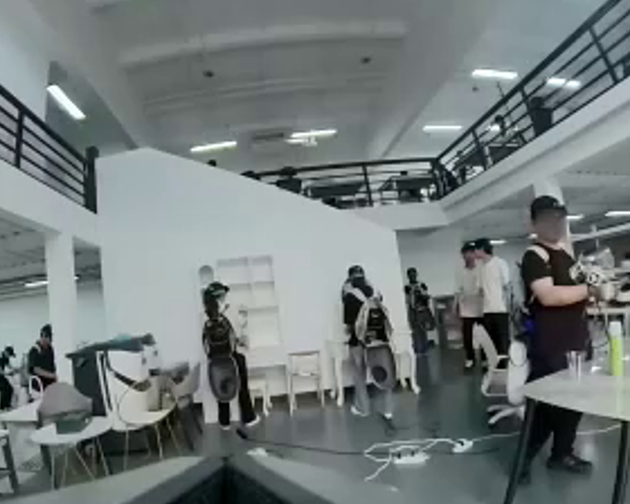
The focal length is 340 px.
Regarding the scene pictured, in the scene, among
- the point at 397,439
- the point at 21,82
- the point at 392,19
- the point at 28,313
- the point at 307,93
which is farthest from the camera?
the point at 307,93

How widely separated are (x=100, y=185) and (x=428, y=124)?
24.279ft

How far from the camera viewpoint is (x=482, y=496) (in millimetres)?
1669

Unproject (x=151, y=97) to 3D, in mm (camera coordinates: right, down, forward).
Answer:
(-3282, -3373, 6438)

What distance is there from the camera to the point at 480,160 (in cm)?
566.1

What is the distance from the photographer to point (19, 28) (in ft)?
9.509

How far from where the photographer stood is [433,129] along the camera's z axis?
854.6cm

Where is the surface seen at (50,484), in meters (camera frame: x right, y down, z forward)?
(-2.135, 1.942, 1.878)

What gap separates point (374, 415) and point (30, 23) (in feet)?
20.341

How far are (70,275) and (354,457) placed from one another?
11.341ft

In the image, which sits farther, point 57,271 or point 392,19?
point 392,19

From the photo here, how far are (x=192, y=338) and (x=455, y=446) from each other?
3000 millimetres

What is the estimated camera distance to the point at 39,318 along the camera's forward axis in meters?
4.973

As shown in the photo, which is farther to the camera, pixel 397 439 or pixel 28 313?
pixel 28 313

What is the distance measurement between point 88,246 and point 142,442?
2.678 meters

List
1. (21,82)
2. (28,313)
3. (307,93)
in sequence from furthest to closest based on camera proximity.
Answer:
(307,93) > (28,313) > (21,82)

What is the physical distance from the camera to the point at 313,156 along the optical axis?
9.361m

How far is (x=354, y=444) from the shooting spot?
2.595 metres

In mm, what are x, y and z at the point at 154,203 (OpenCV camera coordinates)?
(-2064, -678, 4118)

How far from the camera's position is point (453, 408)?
10.346 ft

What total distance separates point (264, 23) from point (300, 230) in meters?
4.076

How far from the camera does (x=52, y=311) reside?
2.976 m

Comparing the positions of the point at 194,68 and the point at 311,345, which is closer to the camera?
the point at 311,345
